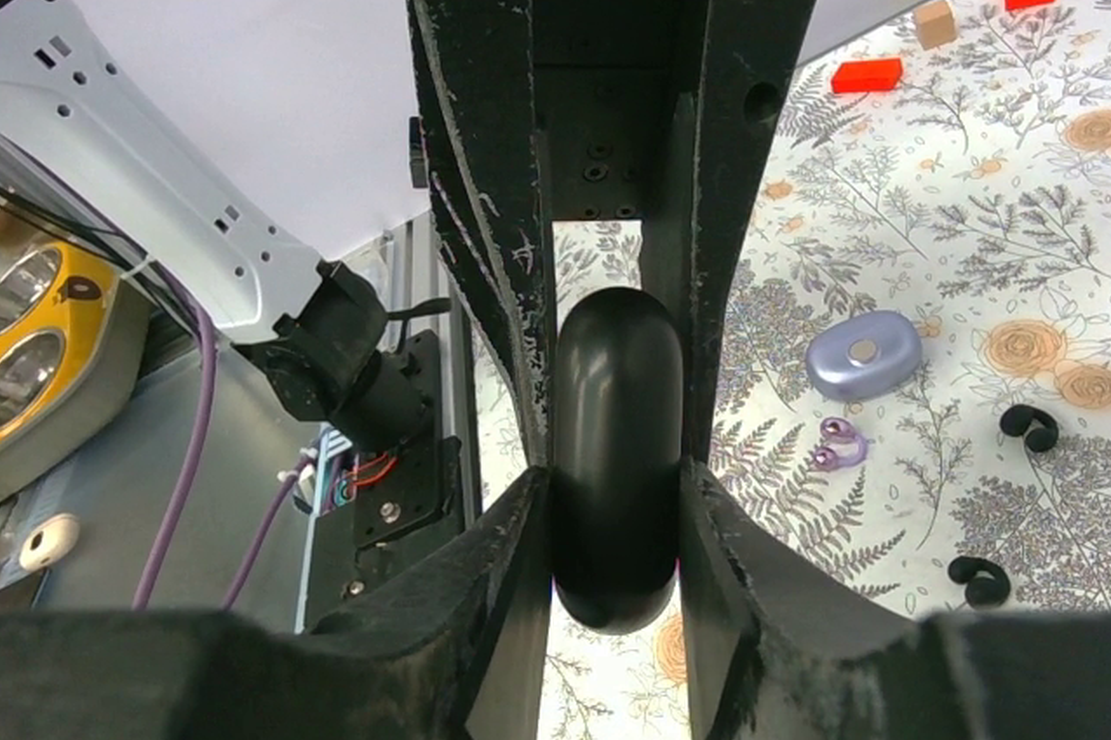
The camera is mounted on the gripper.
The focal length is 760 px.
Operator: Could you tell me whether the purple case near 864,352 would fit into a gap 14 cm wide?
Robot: yes
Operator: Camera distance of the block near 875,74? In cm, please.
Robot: Around 60 cm.
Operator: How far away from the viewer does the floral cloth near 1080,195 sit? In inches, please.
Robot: 18 in from the camera.
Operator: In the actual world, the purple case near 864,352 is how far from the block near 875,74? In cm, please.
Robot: Roughly 31 cm in a straight line.
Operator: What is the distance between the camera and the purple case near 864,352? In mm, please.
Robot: Depth: 413 mm.
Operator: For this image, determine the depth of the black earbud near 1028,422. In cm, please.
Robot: About 37 cm from the camera.
